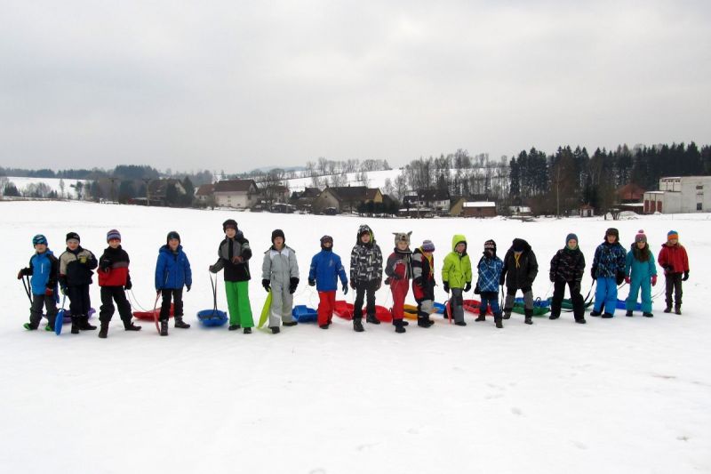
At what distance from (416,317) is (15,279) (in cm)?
1390

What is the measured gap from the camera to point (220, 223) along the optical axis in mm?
33062

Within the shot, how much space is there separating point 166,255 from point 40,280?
227 centimetres

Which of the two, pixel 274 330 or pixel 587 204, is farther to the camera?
pixel 587 204

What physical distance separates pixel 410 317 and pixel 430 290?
0.98 m

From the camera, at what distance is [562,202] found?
66.7m

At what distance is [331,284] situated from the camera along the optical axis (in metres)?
8.48

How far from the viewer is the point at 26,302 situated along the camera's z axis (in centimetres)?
1186

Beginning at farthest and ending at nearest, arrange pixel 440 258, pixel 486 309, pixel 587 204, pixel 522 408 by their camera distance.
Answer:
1. pixel 587 204
2. pixel 440 258
3. pixel 486 309
4. pixel 522 408

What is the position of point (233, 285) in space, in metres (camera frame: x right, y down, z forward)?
(-2.29, 0.92, 8.16)

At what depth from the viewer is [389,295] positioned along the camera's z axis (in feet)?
47.1

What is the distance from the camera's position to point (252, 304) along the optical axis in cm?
1238

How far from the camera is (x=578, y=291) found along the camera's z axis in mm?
8898

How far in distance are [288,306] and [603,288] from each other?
6.69 metres

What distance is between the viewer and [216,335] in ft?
26.0

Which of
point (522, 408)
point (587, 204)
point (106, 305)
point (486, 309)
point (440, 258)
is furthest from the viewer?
point (587, 204)

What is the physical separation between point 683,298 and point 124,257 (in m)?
14.9

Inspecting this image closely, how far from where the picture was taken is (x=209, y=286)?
15.3m

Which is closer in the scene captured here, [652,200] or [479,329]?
[479,329]

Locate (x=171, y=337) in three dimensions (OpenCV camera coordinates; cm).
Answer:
(-328, 179, 776)

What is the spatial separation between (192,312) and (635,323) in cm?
990

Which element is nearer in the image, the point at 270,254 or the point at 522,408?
the point at 522,408

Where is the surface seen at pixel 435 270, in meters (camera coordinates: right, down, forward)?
(3.44, 1.44, 18.58)
